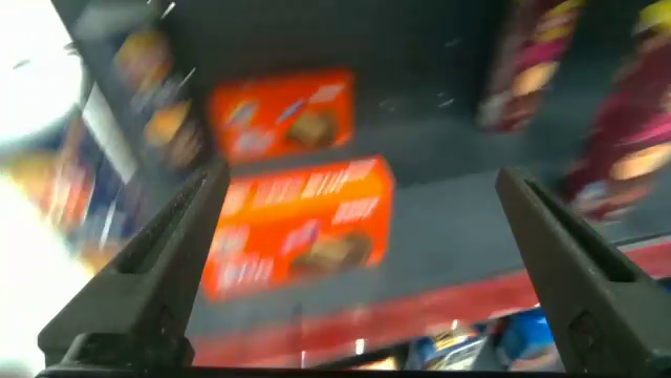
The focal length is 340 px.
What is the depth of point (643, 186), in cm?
33.5
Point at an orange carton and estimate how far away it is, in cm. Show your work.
Pixel: (278, 116)
Edge pixels: (211, 126), (351, 106)
Size in pixels = √((351 − 211)² + (126 − 106)²) = 141 px
Physical size ≈ 18.5 cm
Depth = focal length × physical size ÷ size in pixels = 340 × 18.5 ÷ 141 = 44.6 cm
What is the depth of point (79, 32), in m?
0.336
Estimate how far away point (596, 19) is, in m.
0.504
